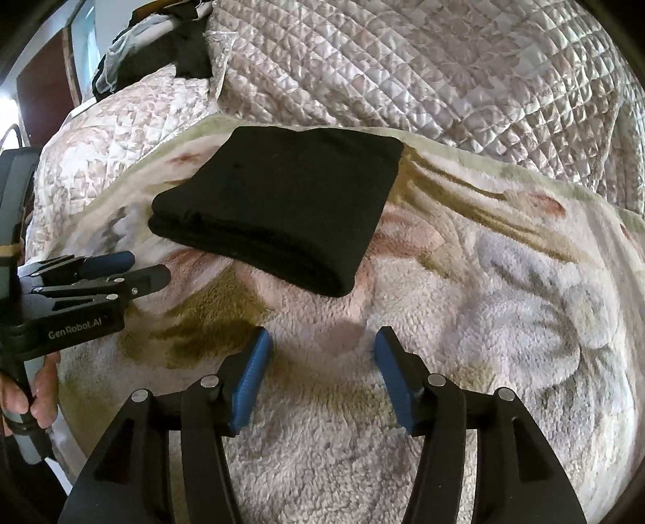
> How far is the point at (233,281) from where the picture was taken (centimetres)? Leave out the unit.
14.5
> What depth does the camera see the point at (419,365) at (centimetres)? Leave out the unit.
8.4
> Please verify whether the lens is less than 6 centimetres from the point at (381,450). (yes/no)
no
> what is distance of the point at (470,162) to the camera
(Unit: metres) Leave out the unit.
0.265
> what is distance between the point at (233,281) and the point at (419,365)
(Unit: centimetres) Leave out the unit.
11.3
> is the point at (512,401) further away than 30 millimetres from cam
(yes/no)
yes
